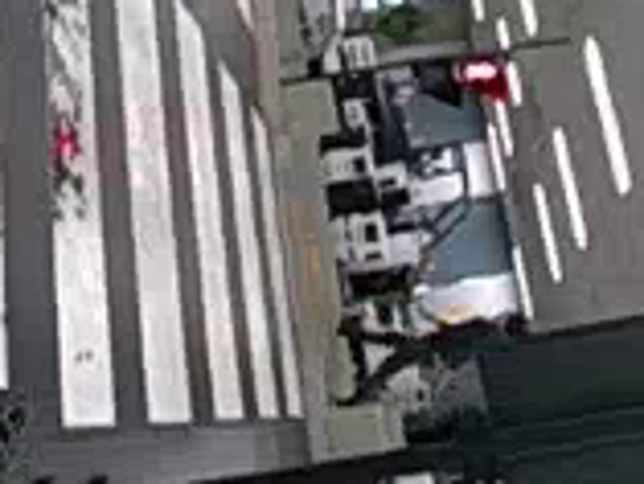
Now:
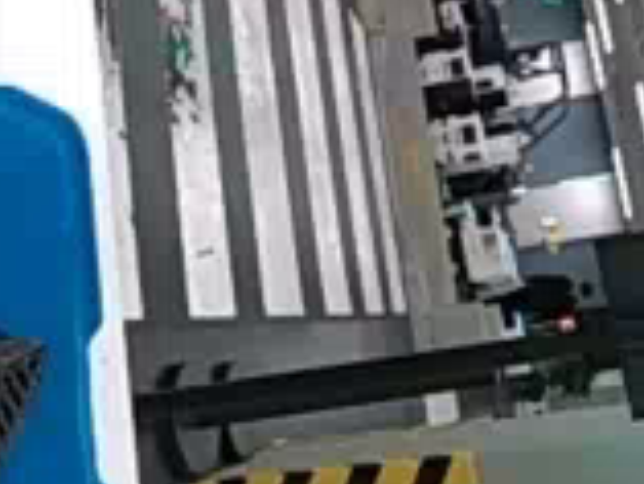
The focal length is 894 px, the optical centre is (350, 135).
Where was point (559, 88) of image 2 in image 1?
[461, 187]
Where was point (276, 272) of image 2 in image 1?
[162, 376]
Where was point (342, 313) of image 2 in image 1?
[233, 419]
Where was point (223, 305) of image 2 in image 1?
[101, 412]
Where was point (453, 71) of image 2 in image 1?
[355, 169]
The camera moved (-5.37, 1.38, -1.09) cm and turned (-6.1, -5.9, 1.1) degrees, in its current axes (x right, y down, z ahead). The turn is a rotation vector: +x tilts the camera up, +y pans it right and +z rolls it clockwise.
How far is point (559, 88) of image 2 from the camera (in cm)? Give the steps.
Same point in image 1: (461, 187)
Lens distortion: small
Without the rotation = (461, 187) rotated by (6.1, 5.9, -1.1) degrees = (556, 89)
Shift in x = 556 - 559 = -3 px, too small to triangulate
Depth by eye ≈ 800.2 cm
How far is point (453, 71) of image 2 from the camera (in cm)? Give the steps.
Same point in image 1: (355, 169)
Lens distortion: small
Without the rotation = (355, 169) rotated by (6.1, 5.9, -1.1) degrees = (447, 73)
Shift in x = 447 - 453 = -6 px, too small to triangulate
Depth by eye ≈ 783.0 cm
